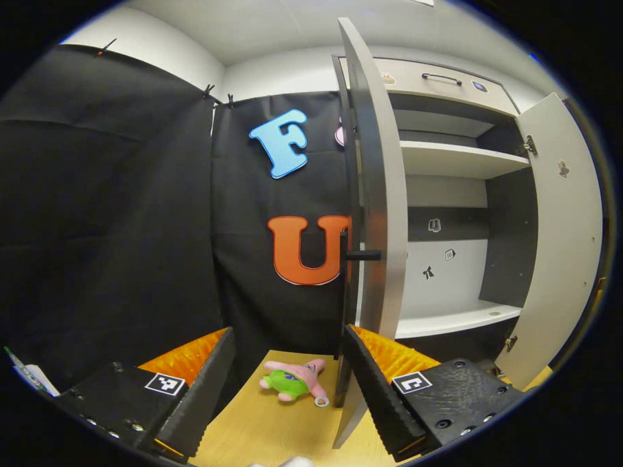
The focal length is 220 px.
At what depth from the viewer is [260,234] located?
82.4 centimetres

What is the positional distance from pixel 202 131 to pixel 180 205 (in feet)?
1.252

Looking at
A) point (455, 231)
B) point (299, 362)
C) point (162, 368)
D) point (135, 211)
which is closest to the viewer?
point (162, 368)

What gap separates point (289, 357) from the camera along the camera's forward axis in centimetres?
77.3

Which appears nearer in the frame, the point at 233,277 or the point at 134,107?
the point at 134,107

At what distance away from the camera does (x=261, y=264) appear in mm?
825

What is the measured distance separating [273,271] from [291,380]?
18.12 inches

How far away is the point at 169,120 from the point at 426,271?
1066 millimetres

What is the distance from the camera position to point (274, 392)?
1.635ft

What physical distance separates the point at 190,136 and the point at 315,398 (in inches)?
44.56

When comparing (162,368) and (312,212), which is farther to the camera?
(312,212)

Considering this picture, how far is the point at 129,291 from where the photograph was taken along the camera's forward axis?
45.9 cm

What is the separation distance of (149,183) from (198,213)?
0.246 m

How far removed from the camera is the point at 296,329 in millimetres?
821

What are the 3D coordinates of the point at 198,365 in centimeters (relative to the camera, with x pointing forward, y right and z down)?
(8.4, -5.7, 7.8)

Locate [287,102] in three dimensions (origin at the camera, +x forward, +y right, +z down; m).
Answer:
(0.816, -0.092, -0.658)

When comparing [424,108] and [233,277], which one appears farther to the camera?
[233,277]

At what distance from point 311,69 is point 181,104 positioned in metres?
0.922

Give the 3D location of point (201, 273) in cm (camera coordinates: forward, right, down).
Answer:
(74.7, -41.3, 17.4)

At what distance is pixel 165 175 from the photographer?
60.0 cm

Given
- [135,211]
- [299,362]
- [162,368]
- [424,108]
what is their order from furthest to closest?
1. [299,362]
2. [135,211]
3. [424,108]
4. [162,368]

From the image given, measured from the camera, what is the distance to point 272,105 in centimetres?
82.3

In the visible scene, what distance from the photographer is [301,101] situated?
0.809 meters
